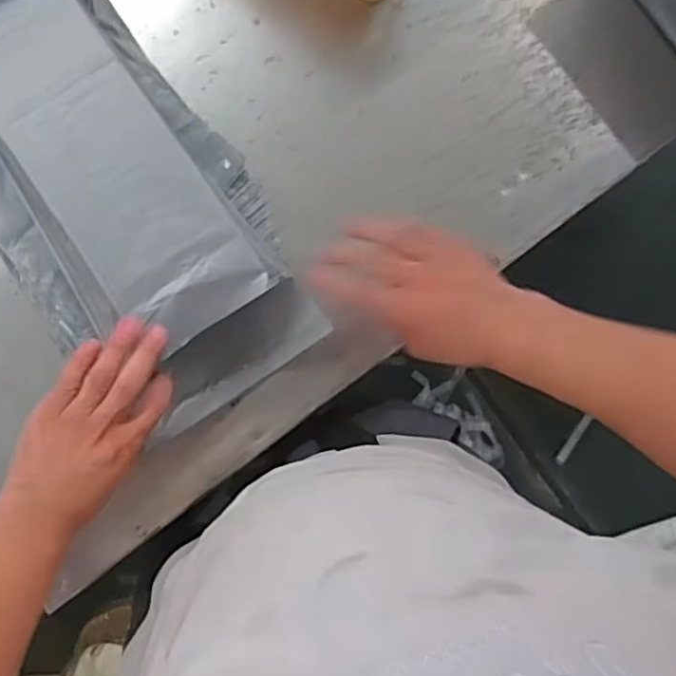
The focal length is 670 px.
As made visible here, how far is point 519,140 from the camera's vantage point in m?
0.739

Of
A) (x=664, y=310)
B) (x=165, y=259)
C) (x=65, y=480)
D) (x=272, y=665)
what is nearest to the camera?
(x=272, y=665)

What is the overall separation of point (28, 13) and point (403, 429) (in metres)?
0.513

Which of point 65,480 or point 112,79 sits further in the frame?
point 112,79

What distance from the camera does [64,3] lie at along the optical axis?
551 millimetres

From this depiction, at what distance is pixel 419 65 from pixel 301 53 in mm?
126

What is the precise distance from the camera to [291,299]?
63.4 cm

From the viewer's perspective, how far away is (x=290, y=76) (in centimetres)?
69.1

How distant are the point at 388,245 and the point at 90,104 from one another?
0.282 meters

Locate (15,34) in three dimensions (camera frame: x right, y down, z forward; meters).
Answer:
(-0.285, -0.269, 0.540)

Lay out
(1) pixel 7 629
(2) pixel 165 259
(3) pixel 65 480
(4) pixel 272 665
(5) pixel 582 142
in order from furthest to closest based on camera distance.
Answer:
(5) pixel 582 142, (2) pixel 165 259, (3) pixel 65 480, (1) pixel 7 629, (4) pixel 272 665

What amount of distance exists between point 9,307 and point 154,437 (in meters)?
0.192

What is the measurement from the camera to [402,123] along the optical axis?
716 millimetres

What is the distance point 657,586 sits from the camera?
0.902 ft

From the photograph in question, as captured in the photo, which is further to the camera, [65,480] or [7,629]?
[65,480]

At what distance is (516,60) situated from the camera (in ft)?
2.458

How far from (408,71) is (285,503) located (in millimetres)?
496

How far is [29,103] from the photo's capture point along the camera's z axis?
533mm

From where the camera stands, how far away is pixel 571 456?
5.140ft

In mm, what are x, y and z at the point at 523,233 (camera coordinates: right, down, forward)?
(189, -114, 739)

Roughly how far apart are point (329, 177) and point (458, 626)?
514 mm

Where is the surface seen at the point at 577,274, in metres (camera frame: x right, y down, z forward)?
(0.505, -0.144, 1.540)

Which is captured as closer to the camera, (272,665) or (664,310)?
(272,665)
